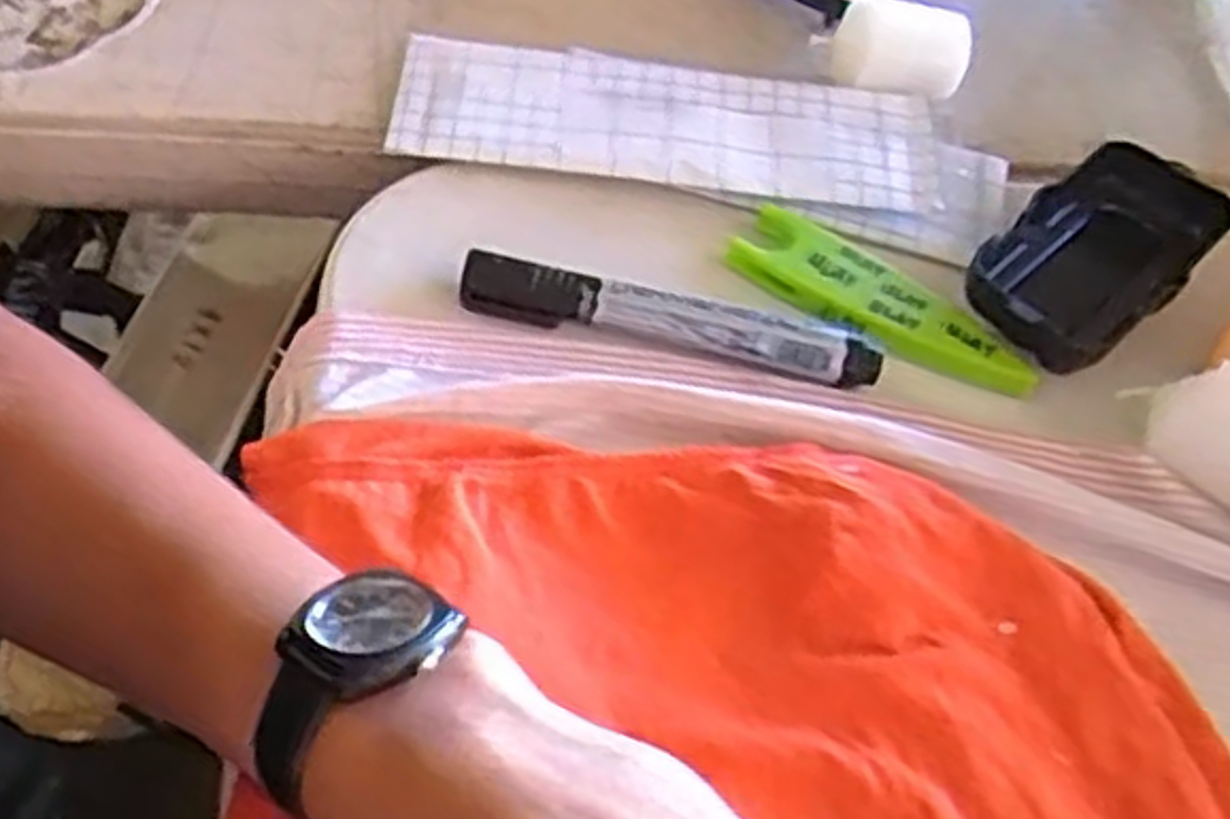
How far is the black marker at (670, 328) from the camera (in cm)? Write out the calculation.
Edges: (460, 279), (882, 370)
Actual span parallel to the image plane: about 14.0 cm
Span in the image = sqrt((882 - 460)^2 + (370 - 279)^2) = 432 px
Focal length: about 1240 px
Distance from the camera = focal length * actual span / span in the image = 1240 * 14.0 / 432 = 40.2 cm
